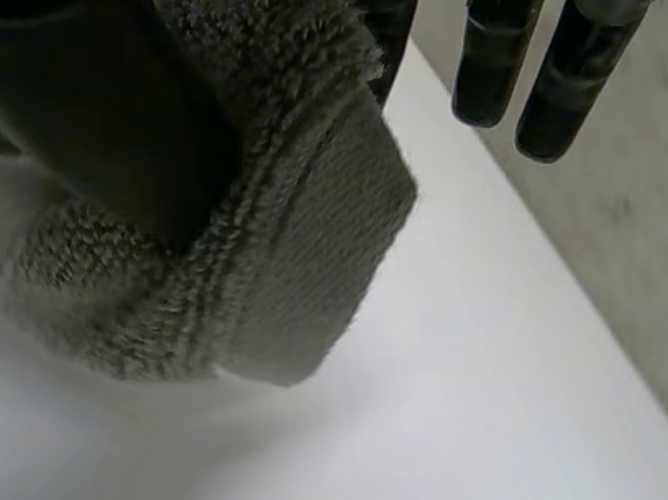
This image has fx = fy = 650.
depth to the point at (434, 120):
26 inches
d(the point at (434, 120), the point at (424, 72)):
3 inches
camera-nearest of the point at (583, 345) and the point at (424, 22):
The point at (583, 345)
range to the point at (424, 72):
29 inches
